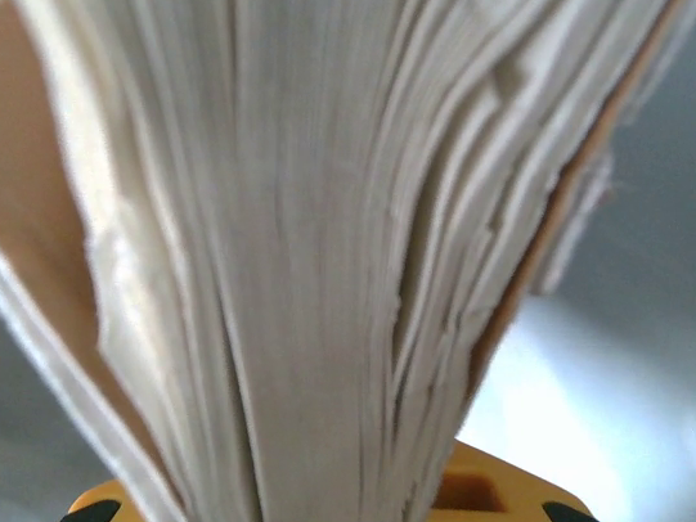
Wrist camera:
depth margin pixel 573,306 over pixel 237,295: 0.155 metres
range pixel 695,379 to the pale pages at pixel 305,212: 0.179 metres
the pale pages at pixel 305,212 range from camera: 0.052 metres
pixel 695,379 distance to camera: 0.174 metres
